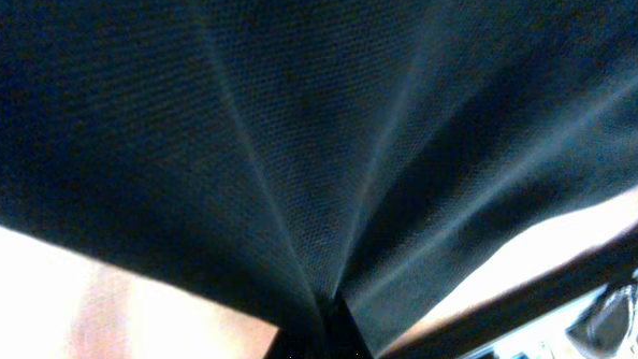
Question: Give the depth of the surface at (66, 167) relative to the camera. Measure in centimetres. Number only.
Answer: 6.7

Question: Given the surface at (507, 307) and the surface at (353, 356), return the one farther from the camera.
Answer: surface at (507, 307)

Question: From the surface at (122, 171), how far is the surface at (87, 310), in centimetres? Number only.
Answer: 4.8

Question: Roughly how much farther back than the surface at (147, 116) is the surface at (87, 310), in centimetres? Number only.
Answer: 2.6

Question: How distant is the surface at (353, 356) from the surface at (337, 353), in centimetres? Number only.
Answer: 0.4

